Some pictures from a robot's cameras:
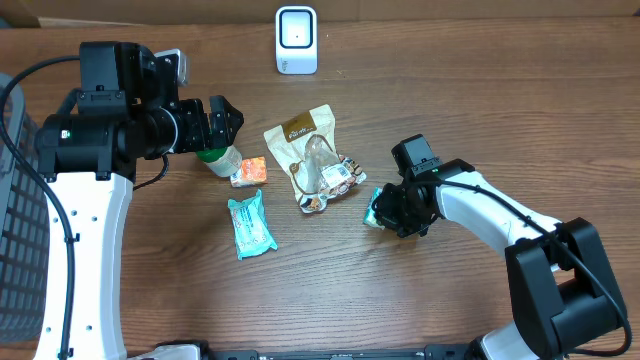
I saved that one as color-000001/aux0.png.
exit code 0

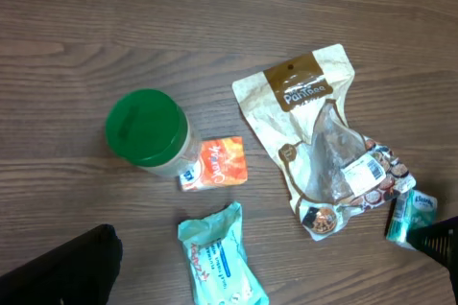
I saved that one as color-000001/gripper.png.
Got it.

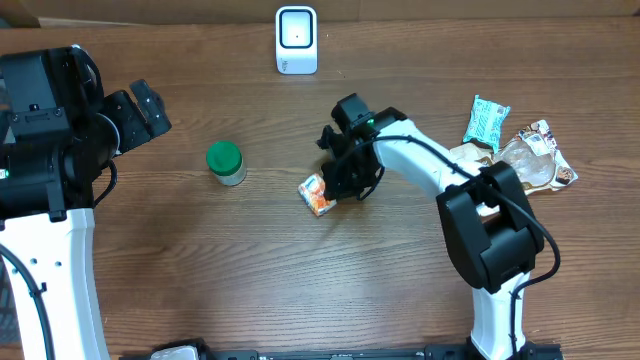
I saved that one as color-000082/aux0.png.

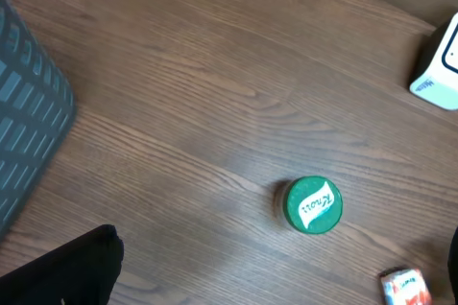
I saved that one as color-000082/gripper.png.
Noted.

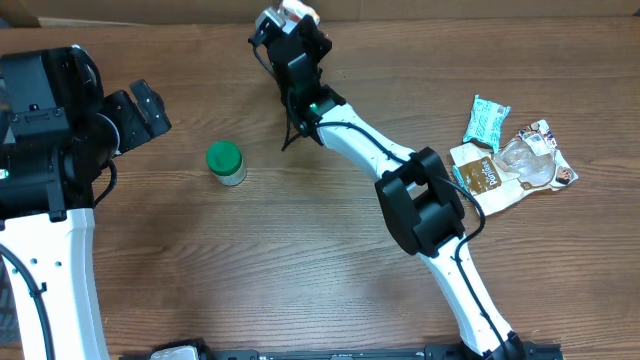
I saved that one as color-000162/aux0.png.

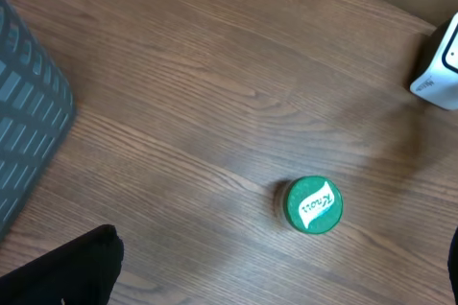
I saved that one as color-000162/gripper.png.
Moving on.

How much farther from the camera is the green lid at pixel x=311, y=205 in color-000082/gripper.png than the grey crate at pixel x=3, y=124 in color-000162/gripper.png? 9.0 centimetres.
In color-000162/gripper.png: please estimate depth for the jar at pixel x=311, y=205 Roughly 34.6 centimetres.
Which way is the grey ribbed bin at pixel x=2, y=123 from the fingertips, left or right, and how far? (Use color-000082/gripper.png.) Left: 22.2 centimetres.
